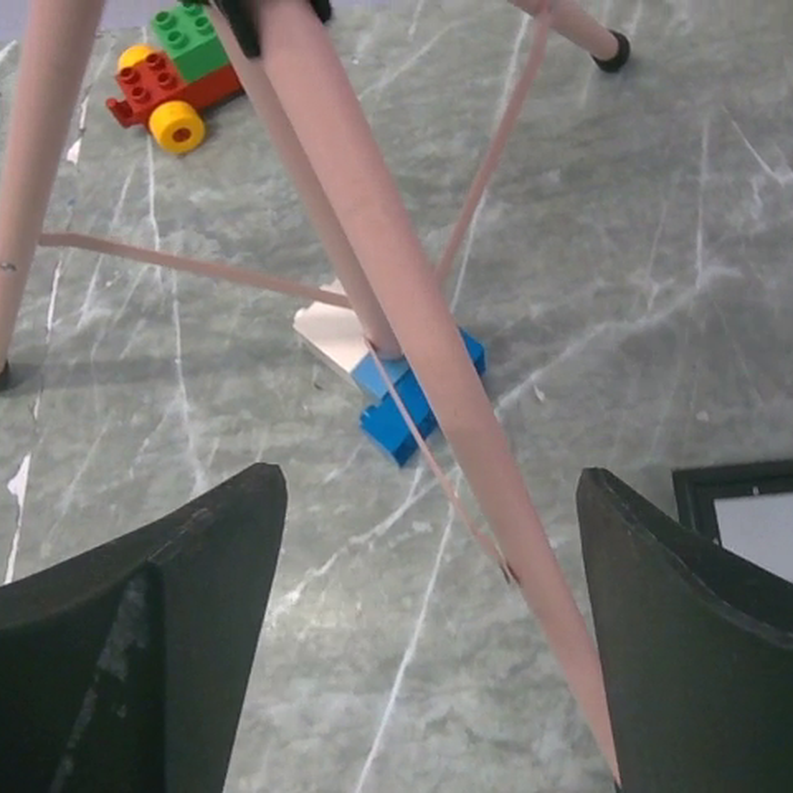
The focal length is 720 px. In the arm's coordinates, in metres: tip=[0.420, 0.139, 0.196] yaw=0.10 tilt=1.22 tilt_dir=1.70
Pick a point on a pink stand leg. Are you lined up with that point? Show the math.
Pink stand leg: at (40, 75)
Where the gripper would land if it went straight down: (486, 576)
Error right in the picture ≈ -0.086 m
Error up in the picture ≈ 0.090 m
Picture right, in the arm's axes = (cos(yaw), sin(yaw)) = (cos(0.10), sin(0.10)) = (0.995, 0.100)
Picture up, in the arm's axes = (-sin(yaw), cos(yaw)) = (-0.100, 0.995)
Move = error right · picture right + error up · picture up = -0.086 · (0.995, 0.100) + 0.090 · (-0.100, 0.995) = (-0.095, 0.081) m
Target = tip + move = (0.420, 0.139) + (-0.095, 0.081) = (0.325, 0.220) m
Length of the move = √((-0.095)² + 0.081²) = 0.125 m
Lined up (within 0.02 m)? 0.125 ≥ 0.02, so no
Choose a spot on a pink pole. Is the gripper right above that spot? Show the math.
Pink pole: at (303, 66)
Where the gripper would land if it went straight down: (486, 576)
Error right in the picture ≈ -0.016 m
Error up in the picture ≈ 0.063 m
Picture right, in the arm's axes = (cos(yaw), sin(yaw)) = (cos(0.10), sin(0.10)) = (0.995, 0.100)
Picture up, in the arm's axes = (-sin(yaw), cos(yaw)) = (-0.100, 0.995)
Move = error right · picture right + error up · picture up = -0.016 · (0.995, 0.100) + 0.063 · (-0.100, 0.995) = (-0.022, 0.061) m
Target = tip + move = (0.420, 0.139) + (-0.022, 0.061) = (0.398, 0.200) m
Length of the move = √((-0.022)² + 0.061²) = 0.065 m
Lined up (within 0.02 m)? 0.065 ≥ 0.02, so no
